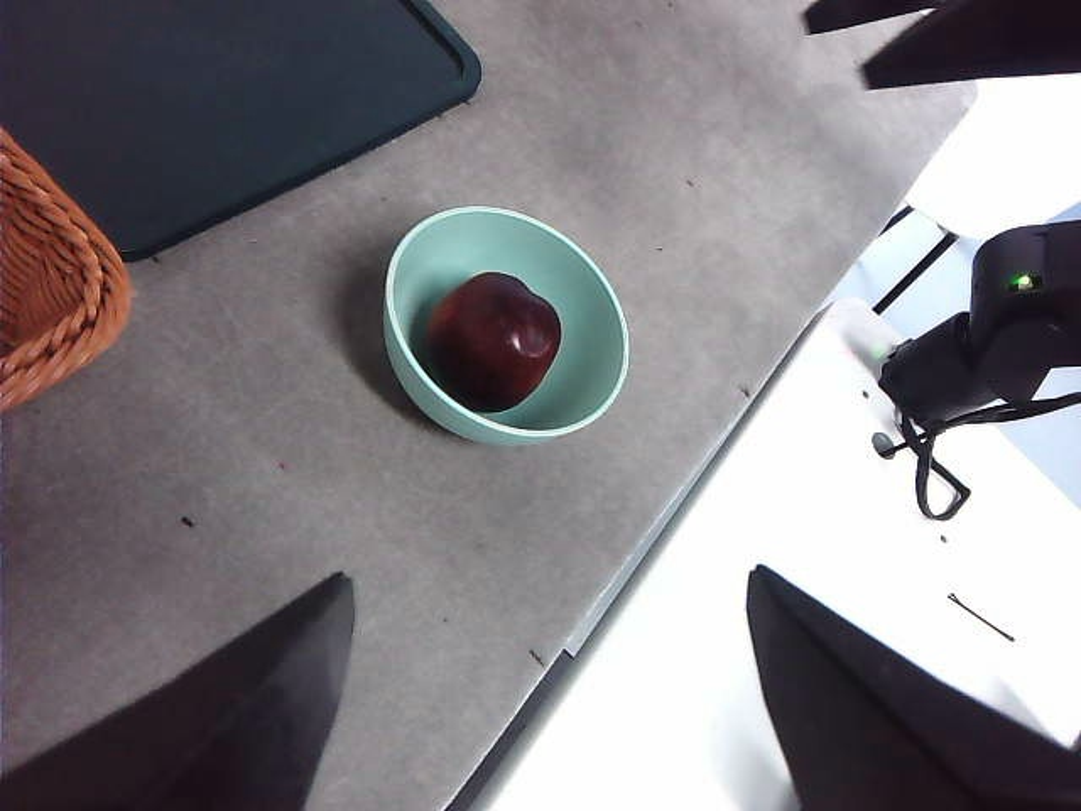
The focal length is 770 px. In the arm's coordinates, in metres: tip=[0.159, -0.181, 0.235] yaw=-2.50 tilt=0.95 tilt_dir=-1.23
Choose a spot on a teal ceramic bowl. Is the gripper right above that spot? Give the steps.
Teal ceramic bowl: pixel (460, 244)
Spot straight below the gripper: (341, 751)
Gap right in the picture ≈ 0.021 m
Gap up in the picture ≈ 0.227 m
Picture right, in the arm's axes = (cos(yaw), sin(yaw)) = (cos(-2.50), sin(-2.50)) = (-0.801, -0.598)
Picture up, in the arm's axes = (-sin(yaw), cos(yaw)) = (0.598, -0.801)
Move = gap right × picture right + gap up × picture up = 0.021 × (-0.801, -0.598) + 0.227 × (0.598, -0.801) = (0.119, -0.194) m
New position = tip + move = (0.159, -0.181) + (0.119, -0.194) = (0.278, -0.375) m
Distance to move = √(0.119² + (-0.194)²) = 0.228 m
Lined up (within 0.02 m)? 0.228 ≥ 0.02, so no
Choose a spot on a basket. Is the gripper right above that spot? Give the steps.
Basket: pixel (65, 288)
Spot straight below the gripper: (341, 751)
Gap right in the picture ≈ -0.124 m
Gap up in the picture ≈ 0.139 m
Picture right, in the arm's axes = (cos(yaw), sin(yaw)) = (cos(-2.50), sin(-2.50)) = (-0.801, -0.598)
Picture up, in the arm's axes = (-sin(yaw), cos(yaw)) = (0.598, -0.801)
Move = gap right × picture right + gap up × picture up = -0.124 × (-0.801, -0.598) + 0.139 × (0.598, -0.801) = (0.182, -0.037) m
New position = tip + move = (0.159, -0.181) + (0.182, -0.037) = (0.341, -0.218) m
Distance to move = √(0.182² + (-0.037)²) = 0.186 m
Lined up (within 0.02 m)? 0.186 ≥ 0.02, so no
